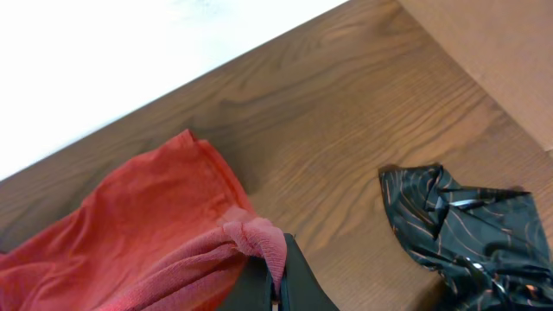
### Not the pixel distance, the real one: how far is pixel x=24, y=233 from pixel x=388, y=199, in inches?
21.9 inches

### Depth ordering question: pixel x=84, y=227 in front of pixel x=359, y=43 relative to the camera?
yes

### What's the camera depth reading for pixel x=194, y=75, in inches?
19.2 inches

